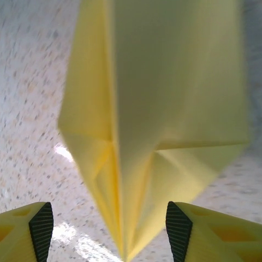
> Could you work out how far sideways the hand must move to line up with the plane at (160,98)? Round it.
Compared with the fingertips, the plane at (160,98) sits off to the side by 3 cm to the right.
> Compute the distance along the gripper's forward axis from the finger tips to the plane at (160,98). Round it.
Ignoring sideways offset, the plane at (160,98) is ahead of the fingertips along the gripper's pointing direction by 6 cm.
